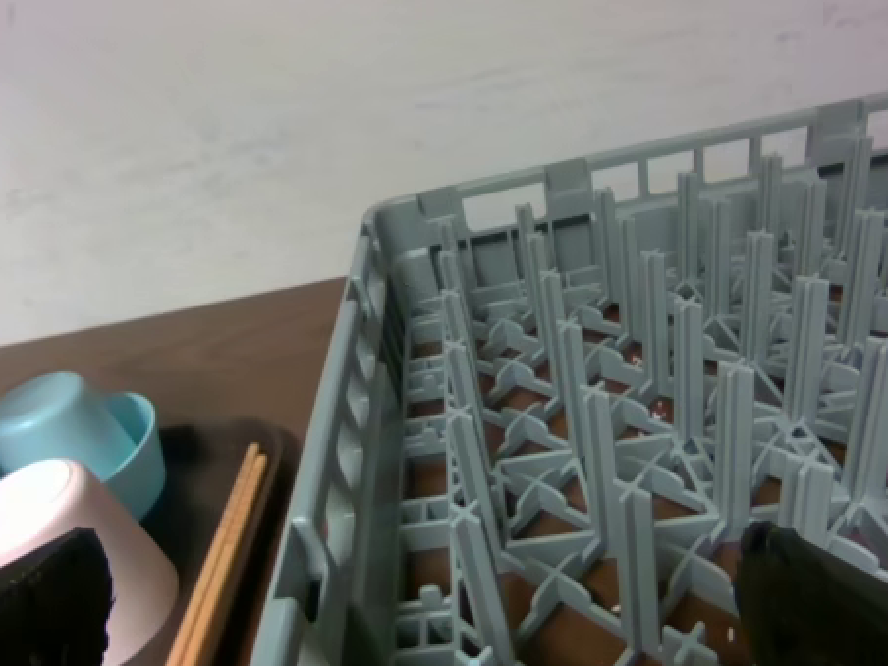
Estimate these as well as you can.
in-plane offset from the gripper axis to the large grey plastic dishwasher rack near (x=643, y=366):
right 13.7 centimetres; down 9.4 centimetres
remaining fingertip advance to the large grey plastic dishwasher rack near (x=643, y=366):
26.9 centimetres
